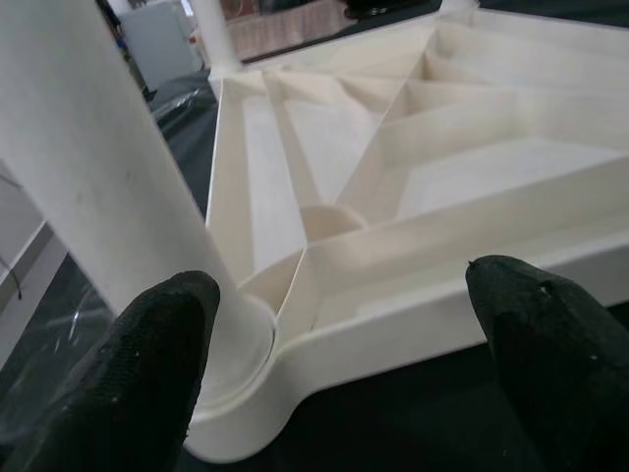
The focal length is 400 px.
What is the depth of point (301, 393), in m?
0.170
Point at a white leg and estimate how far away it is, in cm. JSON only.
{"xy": [84, 147], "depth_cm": 9.3}
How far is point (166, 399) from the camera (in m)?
0.070
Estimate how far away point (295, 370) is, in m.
0.160
